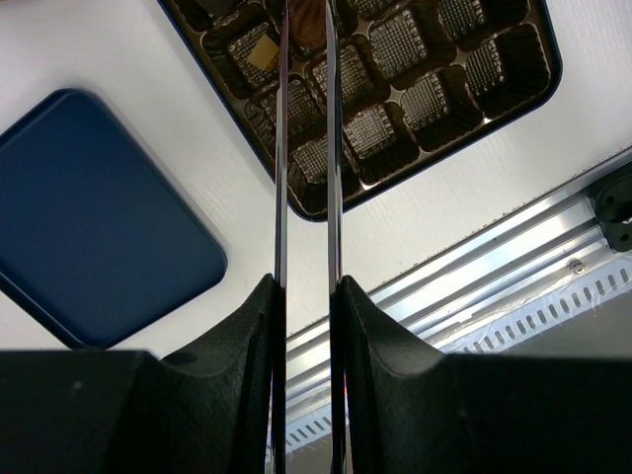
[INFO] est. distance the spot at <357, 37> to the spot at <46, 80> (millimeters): 223
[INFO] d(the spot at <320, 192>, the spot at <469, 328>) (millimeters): 204
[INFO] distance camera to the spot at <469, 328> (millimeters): 371
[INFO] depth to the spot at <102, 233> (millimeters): 325
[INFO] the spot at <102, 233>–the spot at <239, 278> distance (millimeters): 121
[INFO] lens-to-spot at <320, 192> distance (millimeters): 290
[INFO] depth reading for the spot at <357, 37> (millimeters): 225
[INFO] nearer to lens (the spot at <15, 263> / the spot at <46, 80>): spot at <46, 80>
